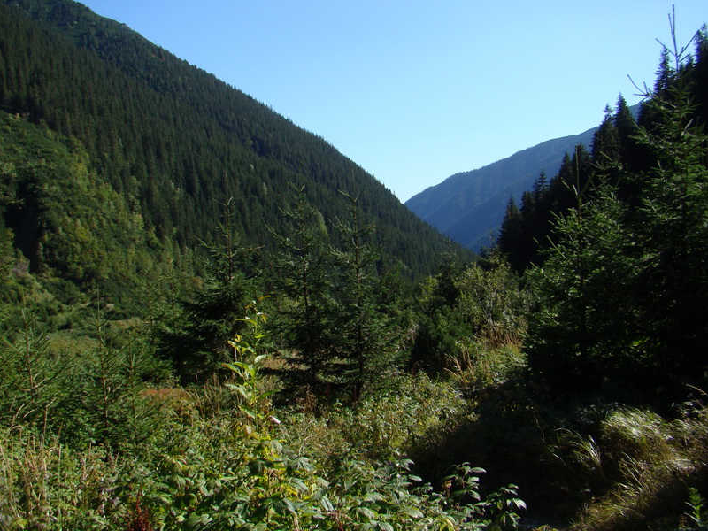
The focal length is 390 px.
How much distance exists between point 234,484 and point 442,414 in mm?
3727

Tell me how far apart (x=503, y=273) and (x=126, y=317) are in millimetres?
61081

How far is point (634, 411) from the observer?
3681 mm

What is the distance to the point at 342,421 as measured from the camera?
563 centimetres

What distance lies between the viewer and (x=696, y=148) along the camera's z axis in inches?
170

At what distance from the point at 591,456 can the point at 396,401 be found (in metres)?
3.18

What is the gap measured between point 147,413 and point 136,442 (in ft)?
2.22

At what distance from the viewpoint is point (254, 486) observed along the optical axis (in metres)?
1.97

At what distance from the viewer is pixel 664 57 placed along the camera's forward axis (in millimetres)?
5018

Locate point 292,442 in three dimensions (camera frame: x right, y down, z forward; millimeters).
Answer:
(-563, 1602, 3514)

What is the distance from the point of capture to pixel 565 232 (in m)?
5.53

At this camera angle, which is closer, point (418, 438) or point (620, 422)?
point (620, 422)

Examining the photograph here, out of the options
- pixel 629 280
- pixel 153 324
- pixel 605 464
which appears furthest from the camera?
pixel 153 324

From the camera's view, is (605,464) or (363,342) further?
(363,342)

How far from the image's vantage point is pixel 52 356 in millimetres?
8057

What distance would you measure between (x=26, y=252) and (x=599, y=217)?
261 feet

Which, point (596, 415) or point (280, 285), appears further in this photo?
point (280, 285)

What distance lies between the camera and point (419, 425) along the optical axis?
16.8 feet

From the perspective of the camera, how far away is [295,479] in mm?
1701

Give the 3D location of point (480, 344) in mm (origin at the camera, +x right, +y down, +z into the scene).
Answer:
(2753, 1744, 8708)

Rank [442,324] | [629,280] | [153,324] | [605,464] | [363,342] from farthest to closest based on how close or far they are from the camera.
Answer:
[153,324] > [442,324] > [363,342] > [629,280] > [605,464]

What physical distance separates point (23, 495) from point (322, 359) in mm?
6823

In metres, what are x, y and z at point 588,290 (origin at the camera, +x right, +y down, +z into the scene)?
(2.80, 0.30, 4.81)
